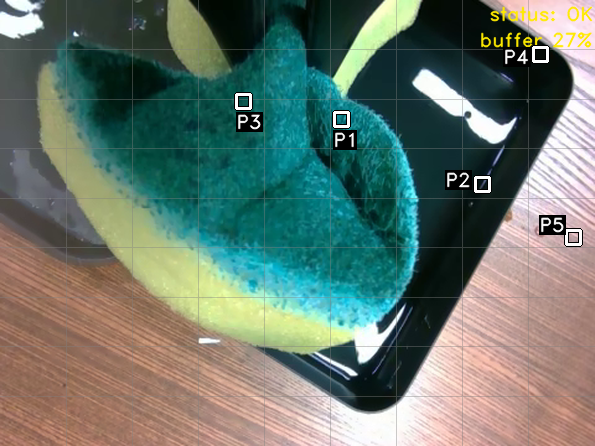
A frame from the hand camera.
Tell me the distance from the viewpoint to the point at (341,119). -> about 7.3 centimeters
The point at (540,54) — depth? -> about 28.1 centimeters
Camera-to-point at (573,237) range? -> about 30.8 centimeters
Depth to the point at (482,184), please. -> about 29.7 centimeters
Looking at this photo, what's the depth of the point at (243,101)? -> about 6.7 centimeters
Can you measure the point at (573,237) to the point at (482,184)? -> about 8.3 centimeters
